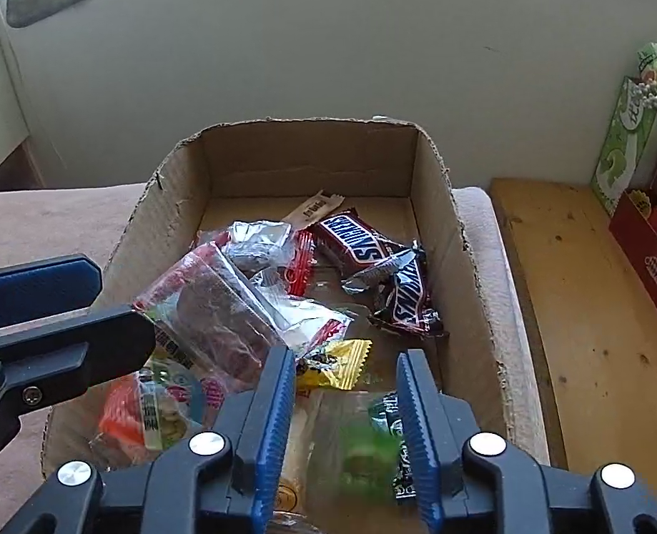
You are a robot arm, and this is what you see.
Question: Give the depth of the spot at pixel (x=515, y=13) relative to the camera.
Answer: approximately 0.558 m

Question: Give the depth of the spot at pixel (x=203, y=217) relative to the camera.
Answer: approximately 0.313 m

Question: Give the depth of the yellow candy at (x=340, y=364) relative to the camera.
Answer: approximately 0.167 m

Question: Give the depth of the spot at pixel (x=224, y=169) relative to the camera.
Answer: approximately 0.318 m

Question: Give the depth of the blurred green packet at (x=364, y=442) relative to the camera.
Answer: approximately 0.189 m

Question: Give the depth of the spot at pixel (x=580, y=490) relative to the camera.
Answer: approximately 0.065 m

